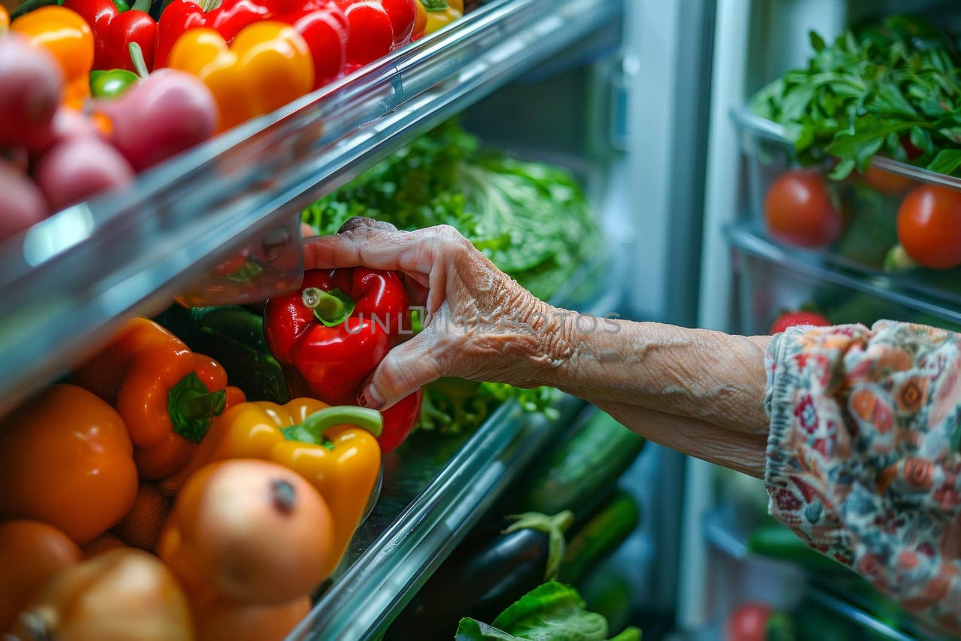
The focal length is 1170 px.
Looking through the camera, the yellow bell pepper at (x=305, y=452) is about 0.496 meters away.
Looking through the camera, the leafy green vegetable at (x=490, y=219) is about 0.807 meters away.
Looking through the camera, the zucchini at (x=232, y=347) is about 0.570 meters away.
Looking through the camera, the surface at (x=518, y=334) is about 0.586 meters away.
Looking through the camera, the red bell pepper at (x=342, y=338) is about 0.547 meters away.
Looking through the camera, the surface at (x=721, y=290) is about 0.845 meters away.
